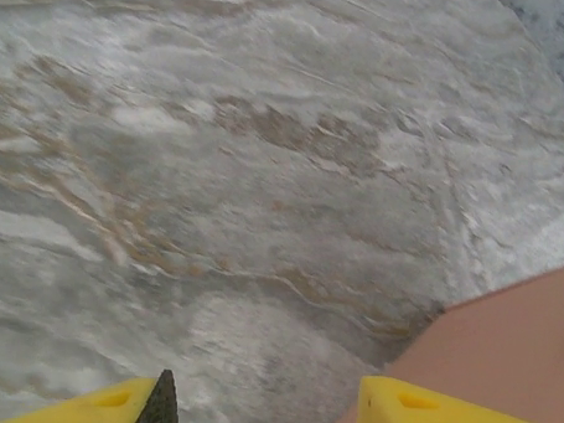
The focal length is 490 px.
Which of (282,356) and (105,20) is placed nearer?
(282,356)

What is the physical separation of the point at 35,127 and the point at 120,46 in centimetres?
7.0

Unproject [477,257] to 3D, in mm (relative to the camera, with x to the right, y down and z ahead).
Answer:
(129, 30, 327)

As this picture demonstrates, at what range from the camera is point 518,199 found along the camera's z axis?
392 millimetres

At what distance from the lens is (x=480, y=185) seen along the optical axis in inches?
14.62

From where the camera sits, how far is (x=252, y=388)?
7.89 inches

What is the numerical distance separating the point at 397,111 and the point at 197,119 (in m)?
0.167

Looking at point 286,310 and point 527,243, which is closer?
point 286,310

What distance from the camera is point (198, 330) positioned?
0.654 ft

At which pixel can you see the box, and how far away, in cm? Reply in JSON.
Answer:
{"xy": [498, 370], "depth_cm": 16.9}

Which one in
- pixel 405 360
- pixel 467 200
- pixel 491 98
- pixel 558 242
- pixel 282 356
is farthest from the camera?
pixel 491 98

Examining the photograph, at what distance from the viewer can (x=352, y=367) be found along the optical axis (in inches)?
9.15

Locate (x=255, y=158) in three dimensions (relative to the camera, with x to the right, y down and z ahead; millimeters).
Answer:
(-14, -28, 261)

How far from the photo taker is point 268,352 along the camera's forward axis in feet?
0.695

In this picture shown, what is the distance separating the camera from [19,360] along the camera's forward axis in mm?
159

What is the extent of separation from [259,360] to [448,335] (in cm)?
9.3

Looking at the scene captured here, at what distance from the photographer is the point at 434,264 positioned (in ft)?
0.984

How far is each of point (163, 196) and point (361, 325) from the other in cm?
11.7
